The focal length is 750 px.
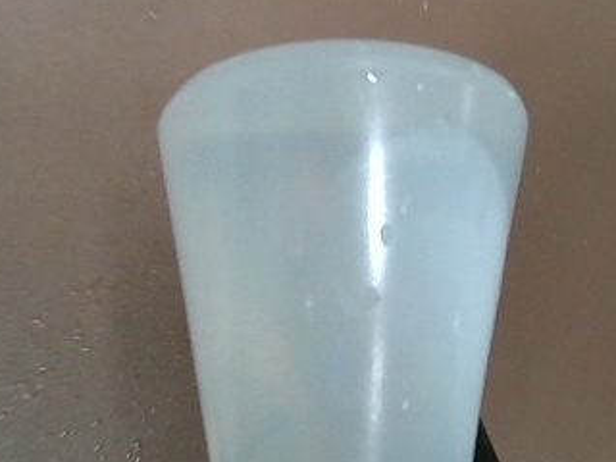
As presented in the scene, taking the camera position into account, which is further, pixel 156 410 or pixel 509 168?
pixel 156 410

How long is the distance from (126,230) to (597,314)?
35.1 cm

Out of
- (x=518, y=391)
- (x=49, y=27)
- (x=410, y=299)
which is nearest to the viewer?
(x=410, y=299)

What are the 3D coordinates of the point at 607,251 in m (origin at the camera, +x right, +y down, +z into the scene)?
(0.219, 0.016, 0.526)

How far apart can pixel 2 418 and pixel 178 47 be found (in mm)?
187

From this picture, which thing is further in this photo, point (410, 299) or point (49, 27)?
point (49, 27)

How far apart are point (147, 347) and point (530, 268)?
25.4 cm

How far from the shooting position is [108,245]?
36.8cm

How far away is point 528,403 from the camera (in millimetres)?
529

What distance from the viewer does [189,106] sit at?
0.13 metres

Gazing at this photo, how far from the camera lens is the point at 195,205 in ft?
0.43

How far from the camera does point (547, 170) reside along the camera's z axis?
1.568ft

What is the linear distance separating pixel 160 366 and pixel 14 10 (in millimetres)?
182

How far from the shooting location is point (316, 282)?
0.12 meters

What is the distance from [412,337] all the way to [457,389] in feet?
0.04

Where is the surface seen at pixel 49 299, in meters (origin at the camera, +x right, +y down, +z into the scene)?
(-0.116, 0.030, 0.363)

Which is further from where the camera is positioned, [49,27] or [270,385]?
[49,27]

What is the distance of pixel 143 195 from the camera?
0.37 meters

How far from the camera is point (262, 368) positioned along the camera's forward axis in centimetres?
12.4

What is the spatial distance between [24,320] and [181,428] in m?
0.10

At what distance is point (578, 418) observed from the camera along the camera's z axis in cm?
56.1

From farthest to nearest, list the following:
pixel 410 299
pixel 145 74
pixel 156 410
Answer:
pixel 156 410 > pixel 145 74 > pixel 410 299

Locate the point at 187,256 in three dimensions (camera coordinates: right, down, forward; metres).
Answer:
(-0.021, 0.004, 0.136)
